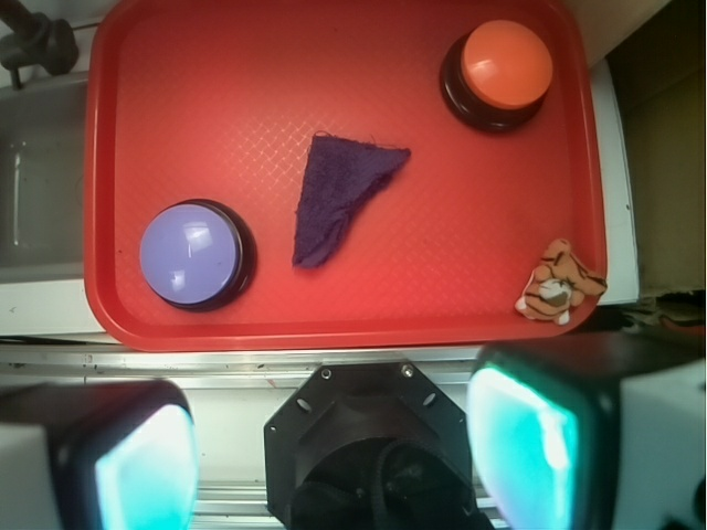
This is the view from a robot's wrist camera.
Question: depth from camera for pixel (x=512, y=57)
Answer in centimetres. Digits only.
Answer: 25.1

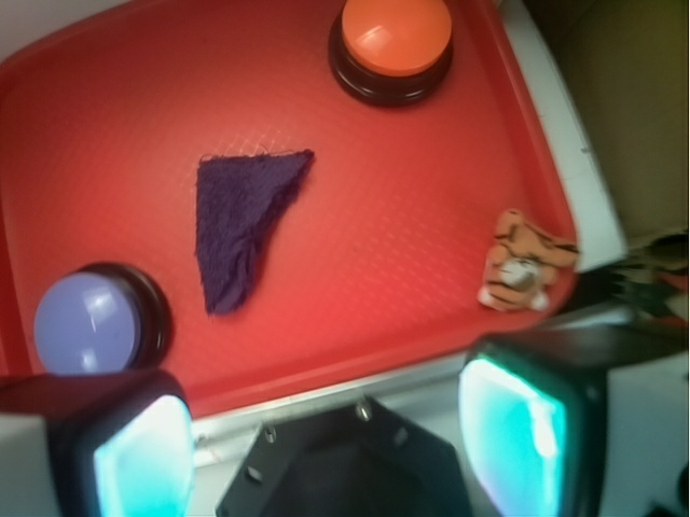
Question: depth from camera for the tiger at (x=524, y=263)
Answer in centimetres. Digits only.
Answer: 20.5

